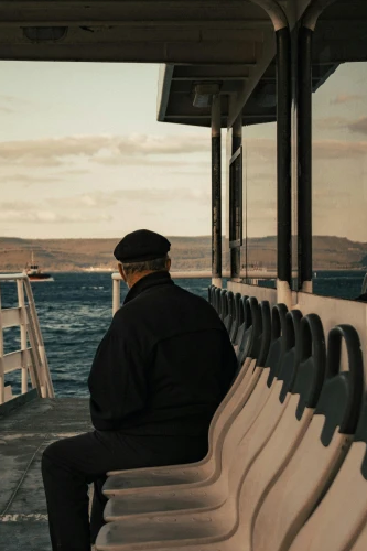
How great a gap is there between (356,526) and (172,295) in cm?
224

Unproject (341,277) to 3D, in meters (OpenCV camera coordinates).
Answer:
(0.60, 0.01, 3.61)

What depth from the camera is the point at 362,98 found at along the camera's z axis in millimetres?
3290

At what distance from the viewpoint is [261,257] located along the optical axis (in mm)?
6106

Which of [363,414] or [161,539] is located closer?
[363,414]

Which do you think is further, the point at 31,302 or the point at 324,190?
the point at 31,302

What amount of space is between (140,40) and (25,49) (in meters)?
0.83

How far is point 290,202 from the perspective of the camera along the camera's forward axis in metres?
4.74

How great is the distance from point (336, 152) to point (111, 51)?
3.54 m

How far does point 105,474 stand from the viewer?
13.9ft

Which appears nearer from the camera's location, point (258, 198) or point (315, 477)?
point (315, 477)

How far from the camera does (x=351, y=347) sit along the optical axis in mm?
2516

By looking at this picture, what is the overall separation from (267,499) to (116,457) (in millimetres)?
1440

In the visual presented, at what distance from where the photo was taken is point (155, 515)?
141 inches

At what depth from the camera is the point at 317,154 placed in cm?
429

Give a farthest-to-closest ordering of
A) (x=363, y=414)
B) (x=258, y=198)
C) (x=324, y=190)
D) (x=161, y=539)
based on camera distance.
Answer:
(x=258, y=198) → (x=324, y=190) → (x=161, y=539) → (x=363, y=414)

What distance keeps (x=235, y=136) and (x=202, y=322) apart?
4682 mm

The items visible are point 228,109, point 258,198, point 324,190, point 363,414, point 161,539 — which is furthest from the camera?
point 228,109

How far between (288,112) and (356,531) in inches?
115

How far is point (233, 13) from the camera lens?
19.4 ft

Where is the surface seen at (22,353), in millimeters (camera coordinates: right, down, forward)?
(-1964, 949, 11522)

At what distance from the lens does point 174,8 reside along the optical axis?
532 cm

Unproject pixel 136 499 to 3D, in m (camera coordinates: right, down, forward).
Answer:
(-0.19, 0.90, 3.80)
